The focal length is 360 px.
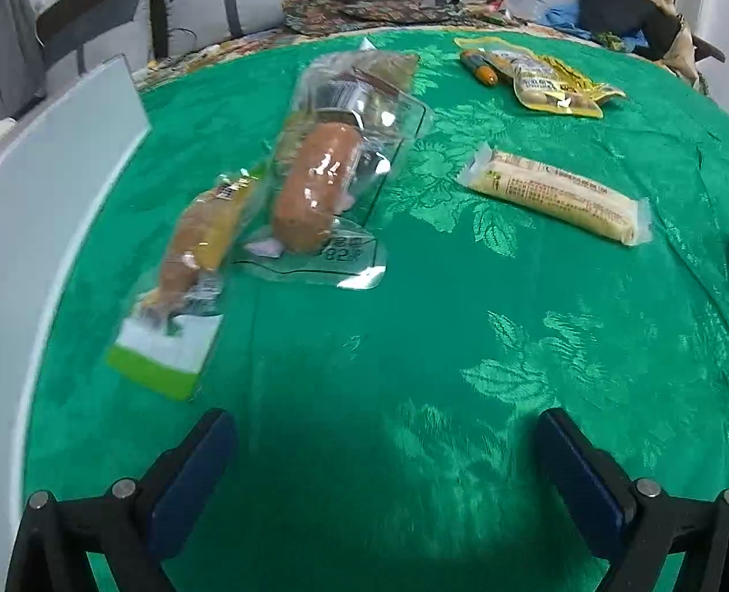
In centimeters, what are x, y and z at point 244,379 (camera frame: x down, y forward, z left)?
(3.2, 13.1, 4.7)

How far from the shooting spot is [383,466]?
107mm

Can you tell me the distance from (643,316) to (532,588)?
0.124 m

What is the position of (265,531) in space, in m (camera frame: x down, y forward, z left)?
(0.077, 0.096, 0.034)

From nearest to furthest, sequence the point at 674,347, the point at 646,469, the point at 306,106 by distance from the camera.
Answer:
the point at 646,469 < the point at 674,347 < the point at 306,106

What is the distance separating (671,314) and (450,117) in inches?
7.92

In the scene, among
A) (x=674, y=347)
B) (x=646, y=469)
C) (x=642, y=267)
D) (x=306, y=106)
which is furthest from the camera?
(x=306, y=106)

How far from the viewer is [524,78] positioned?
9.50 inches

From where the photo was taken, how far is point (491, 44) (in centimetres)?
29.4

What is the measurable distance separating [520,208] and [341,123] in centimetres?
10.1

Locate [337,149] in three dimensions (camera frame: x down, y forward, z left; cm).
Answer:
(-6.7, 15.3, 1.3)

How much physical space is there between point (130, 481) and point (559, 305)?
16.2 cm

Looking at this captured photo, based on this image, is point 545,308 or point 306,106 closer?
point 545,308

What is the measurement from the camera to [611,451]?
9.7 centimetres

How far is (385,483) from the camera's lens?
103 millimetres

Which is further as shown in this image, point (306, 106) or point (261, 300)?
point (306, 106)

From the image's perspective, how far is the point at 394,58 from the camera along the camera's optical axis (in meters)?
0.200

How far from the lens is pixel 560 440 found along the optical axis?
0.086 m

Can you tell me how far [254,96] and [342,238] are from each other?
0.258m

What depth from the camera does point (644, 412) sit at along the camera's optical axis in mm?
102

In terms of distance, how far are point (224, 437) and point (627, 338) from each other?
16.1 cm

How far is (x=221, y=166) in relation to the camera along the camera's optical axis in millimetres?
230

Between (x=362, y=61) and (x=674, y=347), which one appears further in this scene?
(x=362, y=61)
